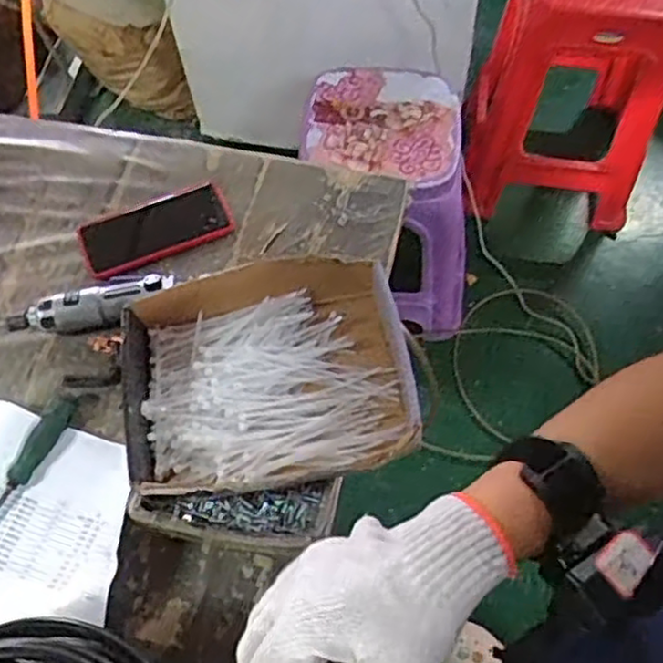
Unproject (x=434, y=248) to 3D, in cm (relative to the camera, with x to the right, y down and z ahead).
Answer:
(21.9, -17.6, 152.0)

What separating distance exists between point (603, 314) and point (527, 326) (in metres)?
0.199

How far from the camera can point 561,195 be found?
182.3cm

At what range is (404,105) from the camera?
1.442m

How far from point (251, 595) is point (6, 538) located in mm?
236

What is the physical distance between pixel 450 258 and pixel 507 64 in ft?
1.576

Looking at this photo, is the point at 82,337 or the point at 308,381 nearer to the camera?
the point at 308,381

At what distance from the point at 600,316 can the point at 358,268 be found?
125.0 cm

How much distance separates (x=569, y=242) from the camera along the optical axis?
182.5 centimetres

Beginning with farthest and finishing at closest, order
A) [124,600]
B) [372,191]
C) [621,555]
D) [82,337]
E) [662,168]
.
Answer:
[662,168], [372,191], [82,337], [124,600], [621,555]

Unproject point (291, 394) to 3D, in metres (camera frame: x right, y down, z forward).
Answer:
(-0.036, 0.057, 0.651)

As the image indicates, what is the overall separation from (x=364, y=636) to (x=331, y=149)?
1.123 meters

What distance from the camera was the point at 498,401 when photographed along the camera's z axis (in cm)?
163.3

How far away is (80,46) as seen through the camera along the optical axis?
1.751 meters

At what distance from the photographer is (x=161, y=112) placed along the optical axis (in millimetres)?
2086

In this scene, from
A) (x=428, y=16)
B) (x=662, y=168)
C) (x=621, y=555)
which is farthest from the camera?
(x=662, y=168)

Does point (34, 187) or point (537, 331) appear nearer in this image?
point (34, 187)

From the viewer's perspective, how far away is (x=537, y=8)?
1512 mm

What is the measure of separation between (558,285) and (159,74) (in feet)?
3.888

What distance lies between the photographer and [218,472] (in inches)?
24.46

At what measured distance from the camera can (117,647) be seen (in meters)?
0.507

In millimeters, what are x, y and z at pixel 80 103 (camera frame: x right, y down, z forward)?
(-737, -670, 2095)

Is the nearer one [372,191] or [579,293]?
[372,191]
